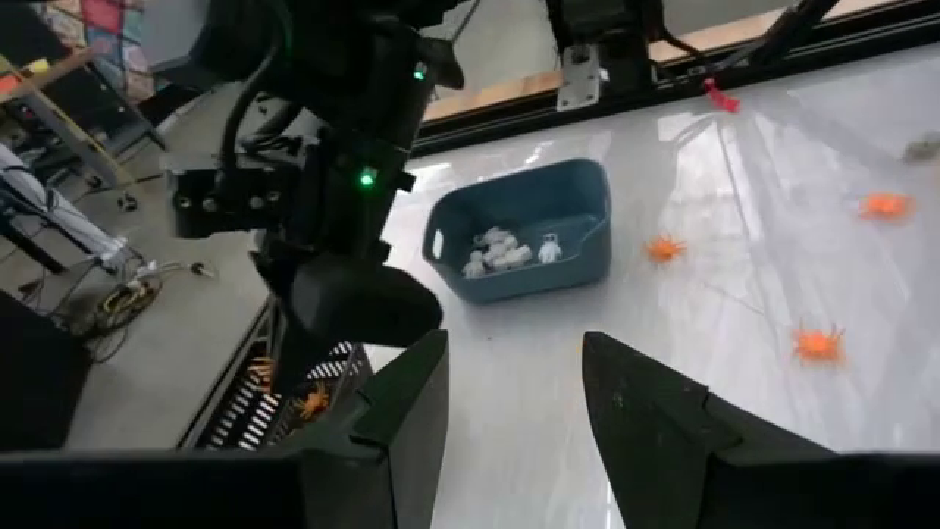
From the wrist camera's view, if the gripper slides right, is it moving toward or away from the spider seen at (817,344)?
Answer: Toward.
If an object sitting exactly at the photo's centre swapped places with the spider, which way would the spider move, right or left?
Answer: Left.
